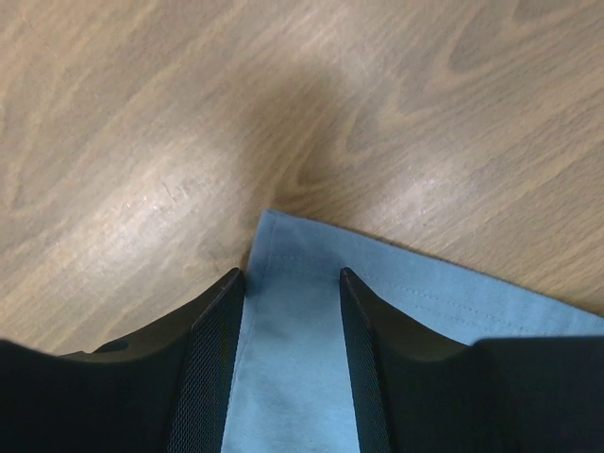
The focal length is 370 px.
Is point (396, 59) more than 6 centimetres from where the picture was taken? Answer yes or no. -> yes
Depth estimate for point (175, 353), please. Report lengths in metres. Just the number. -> 0.074
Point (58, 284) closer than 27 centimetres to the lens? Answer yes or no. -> yes
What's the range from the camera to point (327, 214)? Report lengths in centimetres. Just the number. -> 14.5
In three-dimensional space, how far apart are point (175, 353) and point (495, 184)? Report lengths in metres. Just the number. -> 0.128
